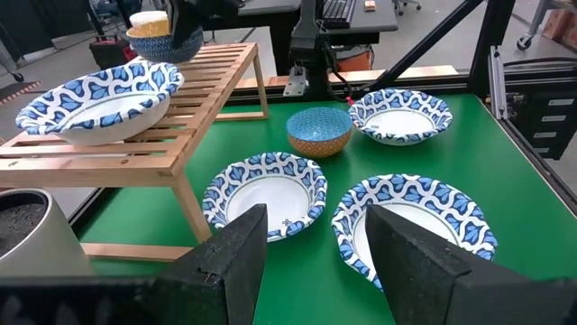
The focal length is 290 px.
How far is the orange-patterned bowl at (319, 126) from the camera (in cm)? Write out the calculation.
Actual span ≈ 11.7 cm
Edges: (288, 132), (351, 132)
Span in pixels = 351 − 288 = 63 px
Distance = focal length × actual span / span in pixels = 290 × 11.7 / 63 = 53.9 cm
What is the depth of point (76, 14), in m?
4.292
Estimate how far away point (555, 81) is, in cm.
62.0
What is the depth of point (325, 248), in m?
0.386
